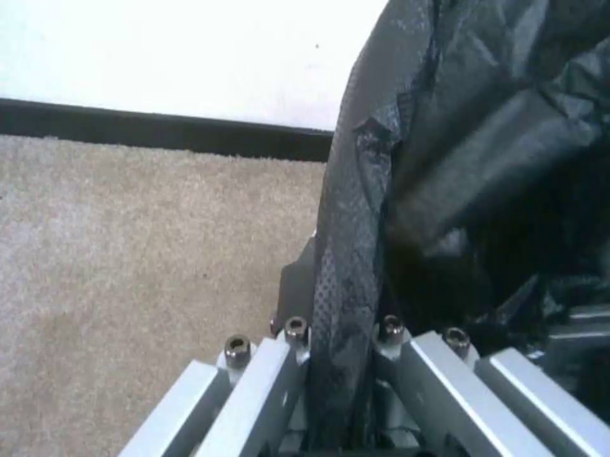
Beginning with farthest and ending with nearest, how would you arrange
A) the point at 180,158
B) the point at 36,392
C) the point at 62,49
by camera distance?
the point at 180,158 → the point at 62,49 → the point at 36,392

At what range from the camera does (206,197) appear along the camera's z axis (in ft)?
1.708

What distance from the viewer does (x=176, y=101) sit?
1.640 ft

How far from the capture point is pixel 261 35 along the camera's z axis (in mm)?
435

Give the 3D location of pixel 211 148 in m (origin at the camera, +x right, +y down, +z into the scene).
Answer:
(-0.169, -0.114, 0.562)

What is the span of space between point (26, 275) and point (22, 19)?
0.841 ft

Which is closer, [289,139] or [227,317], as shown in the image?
[227,317]

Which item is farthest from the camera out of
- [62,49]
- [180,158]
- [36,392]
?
[180,158]

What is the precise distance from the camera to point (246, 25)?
0.424 m

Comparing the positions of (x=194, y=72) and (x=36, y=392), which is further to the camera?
(x=194, y=72)

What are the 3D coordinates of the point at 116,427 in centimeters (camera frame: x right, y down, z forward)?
(-21.5, 16.8, 35.1)

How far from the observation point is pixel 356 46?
0.453m

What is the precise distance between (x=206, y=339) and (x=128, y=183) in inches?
10.06

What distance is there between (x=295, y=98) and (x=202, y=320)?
297mm

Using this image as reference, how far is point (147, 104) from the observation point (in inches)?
19.72

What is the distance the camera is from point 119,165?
20.77 inches

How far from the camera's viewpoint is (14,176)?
49.1 centimetres

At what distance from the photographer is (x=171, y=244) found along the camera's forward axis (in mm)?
471

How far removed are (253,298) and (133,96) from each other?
31.0cm

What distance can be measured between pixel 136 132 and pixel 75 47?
12.6 cm

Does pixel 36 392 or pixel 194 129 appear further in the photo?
pixel 194 129

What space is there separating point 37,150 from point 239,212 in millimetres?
355

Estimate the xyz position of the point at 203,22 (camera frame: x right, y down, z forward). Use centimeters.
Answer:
(-13.8, -21.5, 41.8)
